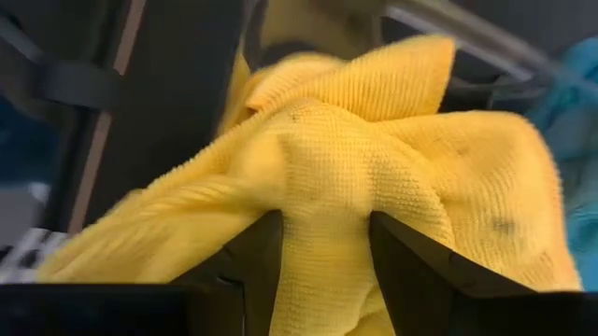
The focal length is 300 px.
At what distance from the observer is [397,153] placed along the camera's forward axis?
0.102 metres

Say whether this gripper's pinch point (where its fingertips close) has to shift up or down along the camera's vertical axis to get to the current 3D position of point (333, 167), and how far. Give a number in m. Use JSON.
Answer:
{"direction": "up", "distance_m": 0.019}

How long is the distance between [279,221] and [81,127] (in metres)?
0.157

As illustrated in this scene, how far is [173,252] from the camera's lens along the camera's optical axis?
0.326 ft

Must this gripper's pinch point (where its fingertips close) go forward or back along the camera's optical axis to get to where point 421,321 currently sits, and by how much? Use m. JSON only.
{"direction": "back", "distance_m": 0.039}

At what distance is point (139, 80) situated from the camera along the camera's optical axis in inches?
7.25

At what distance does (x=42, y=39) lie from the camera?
0.174 metres

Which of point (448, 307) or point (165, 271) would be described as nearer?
point (448, 307)

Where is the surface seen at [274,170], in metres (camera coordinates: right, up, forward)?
(-0.009, 0.000, 0.102)

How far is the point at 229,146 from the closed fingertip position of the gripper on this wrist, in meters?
0.046

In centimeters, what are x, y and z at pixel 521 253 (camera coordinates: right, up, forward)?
(7.6, -2.9, 10.3)

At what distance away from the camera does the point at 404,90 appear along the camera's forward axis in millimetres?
109

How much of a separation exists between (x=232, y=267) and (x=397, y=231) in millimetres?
48

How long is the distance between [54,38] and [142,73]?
51 millimetres

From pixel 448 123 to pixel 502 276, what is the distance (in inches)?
2.41

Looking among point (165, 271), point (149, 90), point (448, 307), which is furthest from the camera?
point (149, 90)

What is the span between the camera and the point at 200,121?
19.4 centimetres

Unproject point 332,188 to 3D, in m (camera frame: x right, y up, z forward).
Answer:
(0.010, -0.006, 0.100)

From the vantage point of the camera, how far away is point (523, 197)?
0.103 metres

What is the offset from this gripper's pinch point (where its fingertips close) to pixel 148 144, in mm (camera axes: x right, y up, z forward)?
(-106, 35, 79)

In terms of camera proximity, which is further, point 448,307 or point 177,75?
point 177,75

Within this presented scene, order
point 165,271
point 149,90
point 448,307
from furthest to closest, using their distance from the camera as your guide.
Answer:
point 149,90 > point 165,271 > point 448,307

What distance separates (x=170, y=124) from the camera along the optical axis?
0.190 meters

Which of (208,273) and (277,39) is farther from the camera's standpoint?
(277,39)

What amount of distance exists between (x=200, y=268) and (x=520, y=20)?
11.96 inches

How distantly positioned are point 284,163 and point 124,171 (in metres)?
0.133

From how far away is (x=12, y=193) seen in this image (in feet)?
0.584
